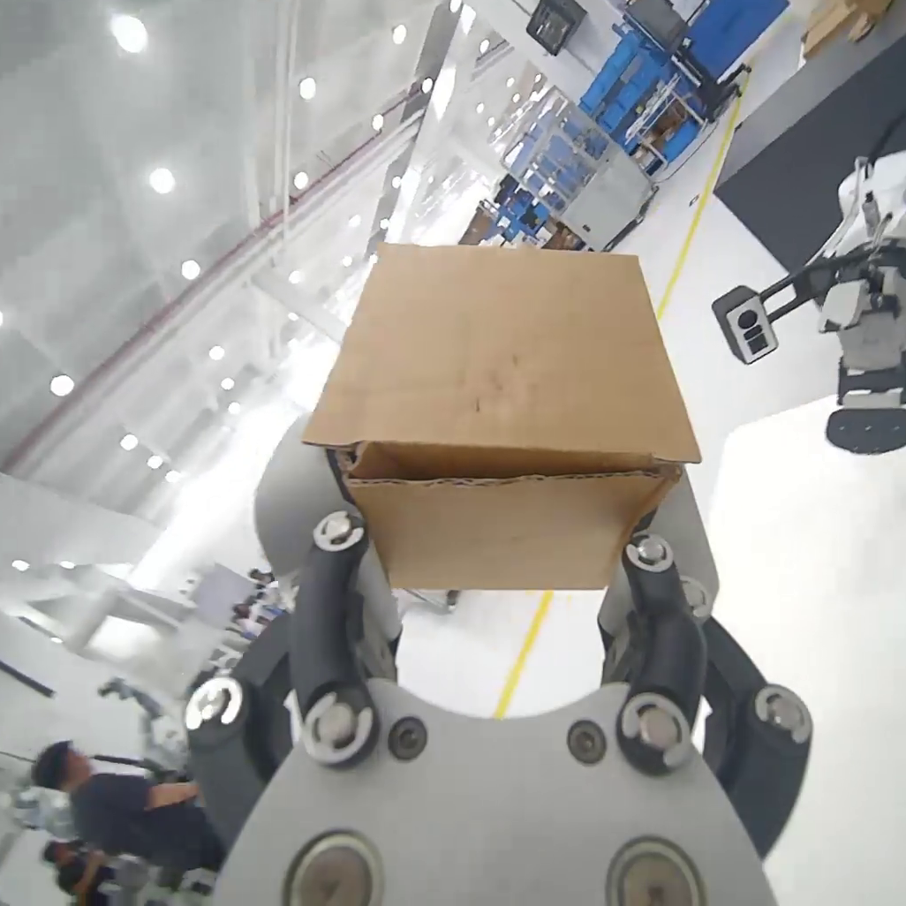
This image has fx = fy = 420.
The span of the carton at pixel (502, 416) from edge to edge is 8.5 centimetres.
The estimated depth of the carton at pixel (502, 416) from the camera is 9.4 centimetres.
